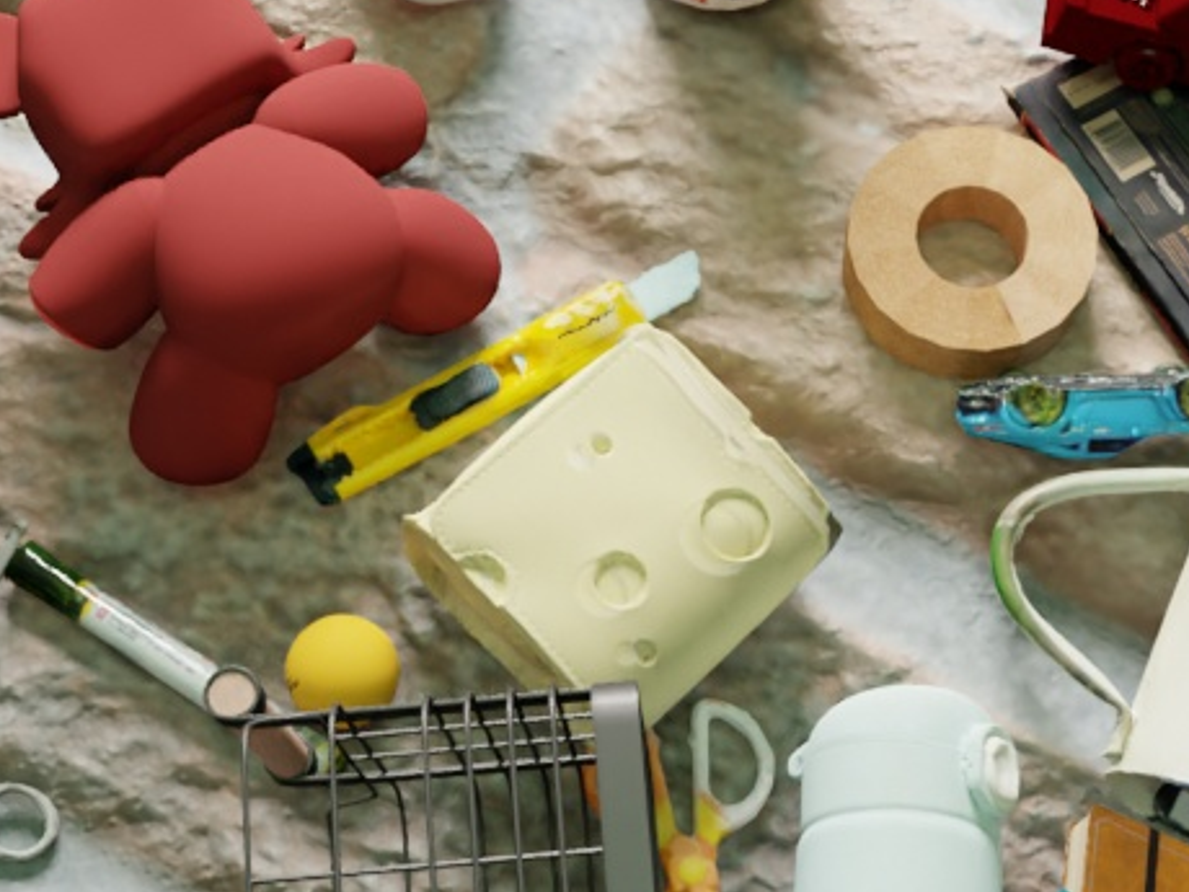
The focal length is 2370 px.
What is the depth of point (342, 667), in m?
0.817
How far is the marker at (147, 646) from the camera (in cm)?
85.0
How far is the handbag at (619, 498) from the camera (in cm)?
83.3
